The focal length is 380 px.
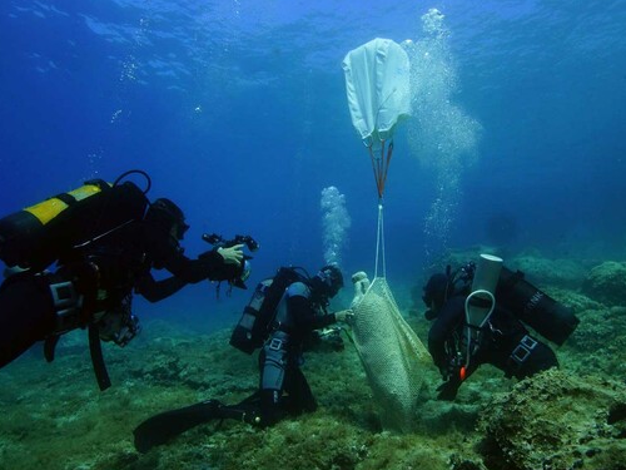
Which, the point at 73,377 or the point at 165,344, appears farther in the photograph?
the point at 165,344

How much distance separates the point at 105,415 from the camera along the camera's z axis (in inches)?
249

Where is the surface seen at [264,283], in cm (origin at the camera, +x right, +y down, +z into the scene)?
(-72, 73, 575)

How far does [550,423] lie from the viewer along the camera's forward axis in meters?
2.23

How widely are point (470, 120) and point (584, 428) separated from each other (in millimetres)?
60377

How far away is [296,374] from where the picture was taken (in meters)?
5.17

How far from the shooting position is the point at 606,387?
8.08ft

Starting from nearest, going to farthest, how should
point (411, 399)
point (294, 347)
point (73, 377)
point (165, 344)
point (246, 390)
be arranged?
point (411, 399) < point (294, 347) < point (246, 390) < point (73, 377) < point (165, 344)

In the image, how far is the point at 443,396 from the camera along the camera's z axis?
374 cm

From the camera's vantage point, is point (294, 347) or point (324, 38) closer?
point (294, 347)

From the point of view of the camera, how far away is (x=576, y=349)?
6433mm

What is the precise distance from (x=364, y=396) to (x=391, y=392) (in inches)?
64.7

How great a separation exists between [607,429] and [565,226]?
2496 inches

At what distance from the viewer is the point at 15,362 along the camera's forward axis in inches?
699

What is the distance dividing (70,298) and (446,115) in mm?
50506

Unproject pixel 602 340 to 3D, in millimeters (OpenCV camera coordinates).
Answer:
(4912, 1782, 6265)

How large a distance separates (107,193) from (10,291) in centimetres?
100

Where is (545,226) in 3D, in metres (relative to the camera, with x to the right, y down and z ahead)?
(38.03, -1.42, 60.60)

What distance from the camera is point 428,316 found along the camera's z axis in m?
4.83

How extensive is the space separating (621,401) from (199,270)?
11.6 ft

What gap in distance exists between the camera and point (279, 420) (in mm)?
4705

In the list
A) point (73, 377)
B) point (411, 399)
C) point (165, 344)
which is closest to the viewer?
point (411, 399)

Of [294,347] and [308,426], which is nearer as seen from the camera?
[308,426]
